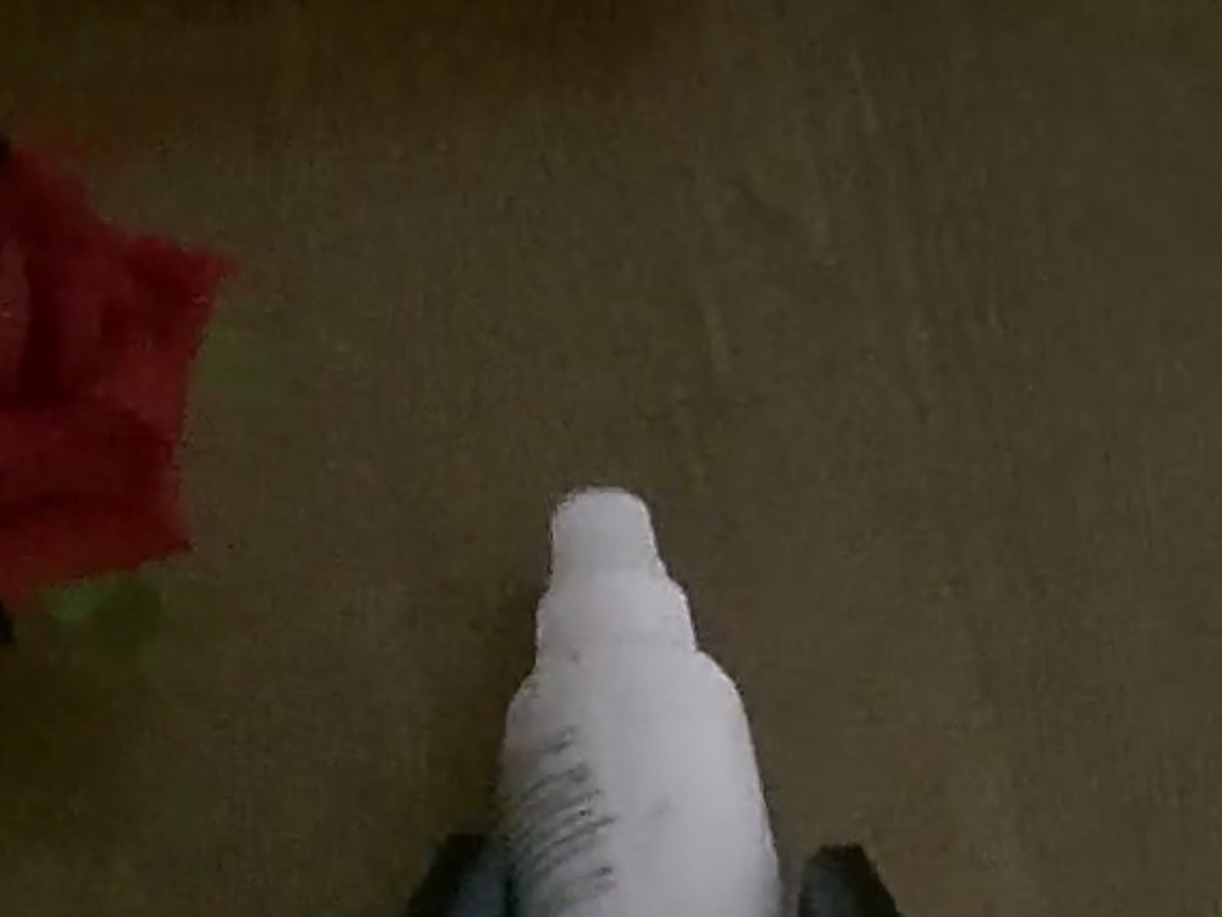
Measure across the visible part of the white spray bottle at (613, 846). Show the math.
Actual size ≈ 2.5 cm
Edges: (506, 854), (776, 836)
Size in pixels = √((776 − 506)² + (854 − 836)²) = 271 px
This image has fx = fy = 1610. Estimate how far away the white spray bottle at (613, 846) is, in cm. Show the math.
Distance from the camera = focal length × actual size / size in pixels = 1610 × 2.5 / 271 = 14.9 cm
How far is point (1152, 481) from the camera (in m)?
0.284
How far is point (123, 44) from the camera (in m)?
0.243
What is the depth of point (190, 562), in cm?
21.5
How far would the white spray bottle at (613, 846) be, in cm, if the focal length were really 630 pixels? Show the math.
Distance from the camera = focal length × actual size / size in pixels = 630 × 2.5 / 271 = 5.8 cm
